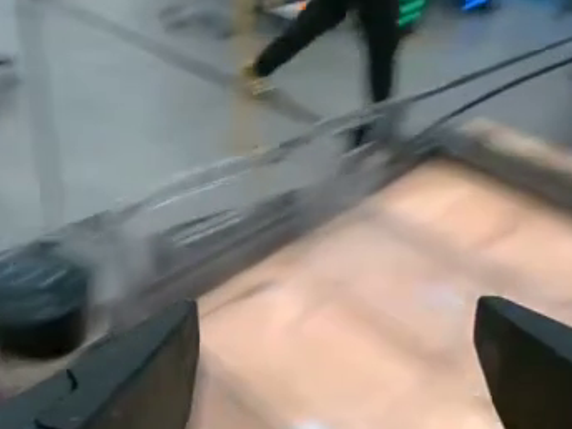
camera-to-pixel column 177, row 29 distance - 156.0 inches
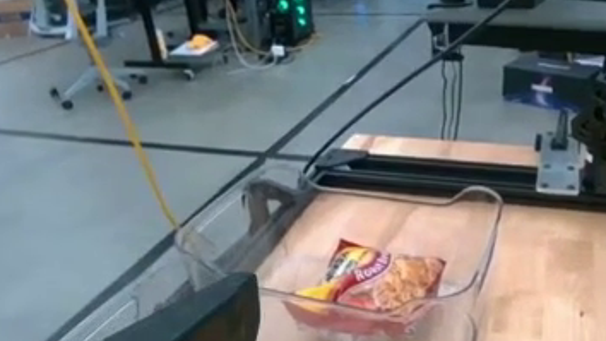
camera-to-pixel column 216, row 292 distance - 3.8 inches
